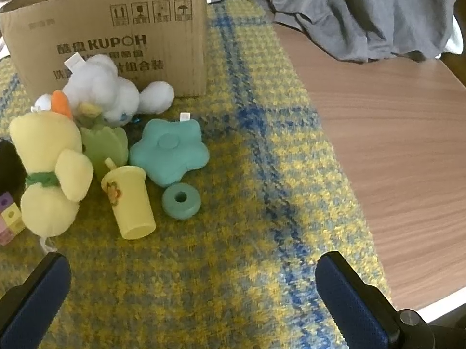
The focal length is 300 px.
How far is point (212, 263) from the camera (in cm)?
24.1
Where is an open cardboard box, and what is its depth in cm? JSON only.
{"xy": [111, 31], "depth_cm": 28.1}
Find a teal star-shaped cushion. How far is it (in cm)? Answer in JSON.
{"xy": [171, 154], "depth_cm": 28.3}
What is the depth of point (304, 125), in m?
0.33
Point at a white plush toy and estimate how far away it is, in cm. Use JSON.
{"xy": [111, 94], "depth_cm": 27.0}
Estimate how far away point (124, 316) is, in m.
0.21
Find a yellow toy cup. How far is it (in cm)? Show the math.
Location: (130, 197)
Opposite edges: (120, 166), (135, 240)
Span in pixels = sqrt((135 - 120)^2 + (240 - 166)^2) = 76 px
Real span ≈ 6.5 cm
Depth = focal length * real span / span in pixels = 300 * 6.5 / 76 = 25.7 cm
